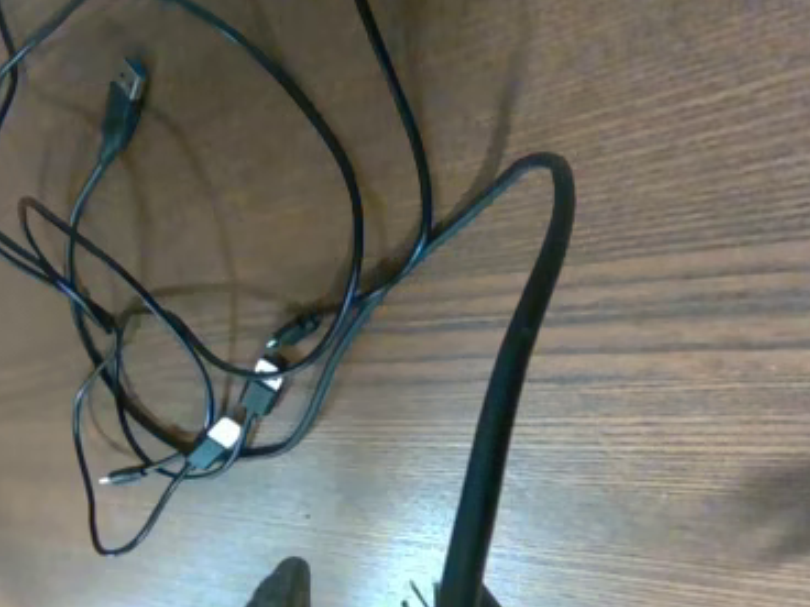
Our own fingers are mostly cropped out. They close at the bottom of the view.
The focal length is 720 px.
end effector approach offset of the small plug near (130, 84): 245 mm.
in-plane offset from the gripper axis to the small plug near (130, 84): 107 mm to the left, 42 mm up.
